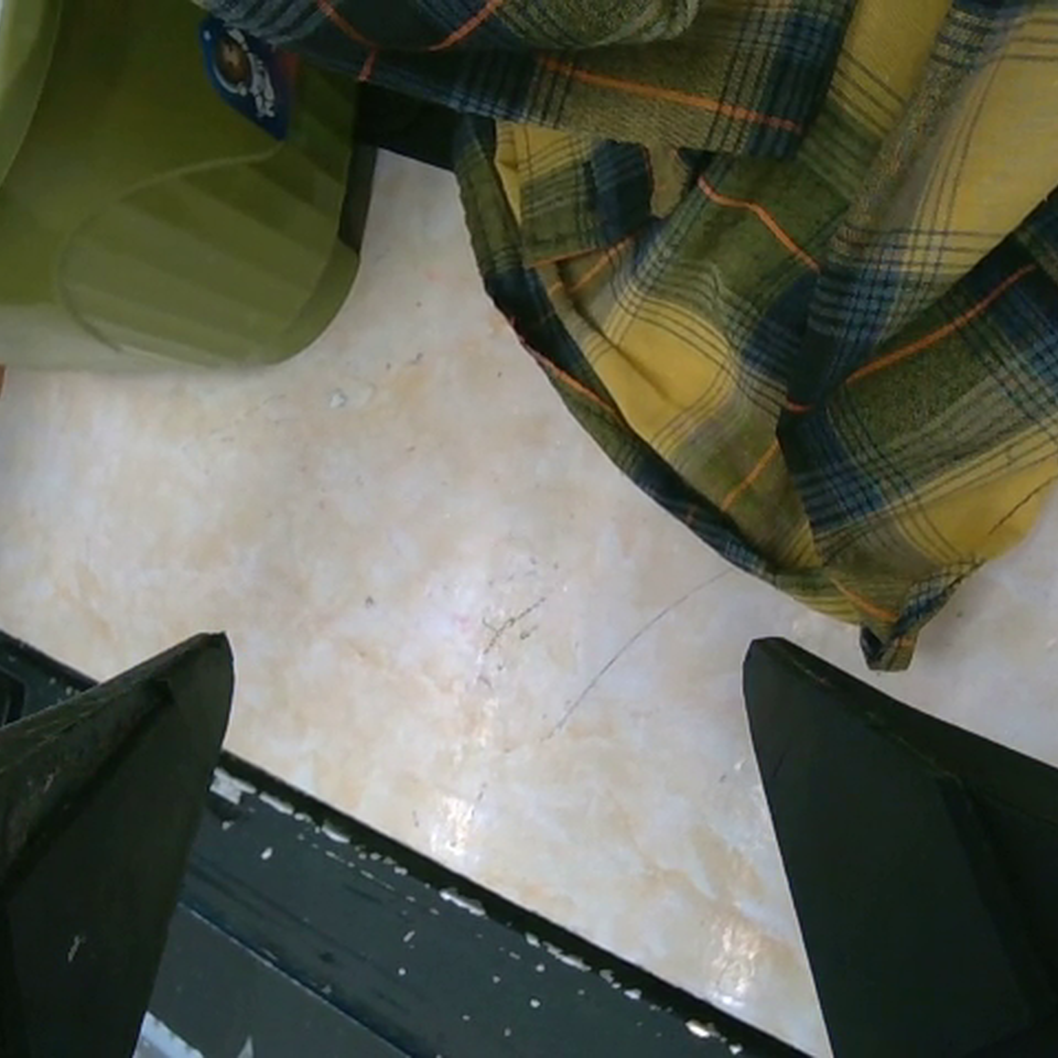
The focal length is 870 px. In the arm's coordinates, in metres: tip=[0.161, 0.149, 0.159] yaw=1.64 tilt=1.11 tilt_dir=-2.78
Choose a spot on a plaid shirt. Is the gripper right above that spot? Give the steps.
Plaid shirt: at (871, 314)
Going straight down, the gripper lands at: (729, 665)
Error right in the image: about 0.056 m
Error up in the image: about 0.084 m
Image right, in the arm's axes = (cos(yaw), sin(yaw)) = (cos(1.64), sin(1.64)) = (-0.069, 0.998)
Image up, in the arm's axes = (-sin(yaw), cos(yaw)) = (-0.998, -0.069)
Move = error right * image right + error up * image up = 0.056 * (-0.069, 0.998) + 0.084 * (-0.998, -0.069) = (-0.088, 0.050) m
New position = tip + move = (0.161, 0.149) + (-0.088, 0.050) = (0.073, 0.199) m
Distance to move = sqrt((-0.088)^2 + 0.050^2) = 0.101 m
Lined up (within 0.02 m)? 0.101 >= 0.02, so no
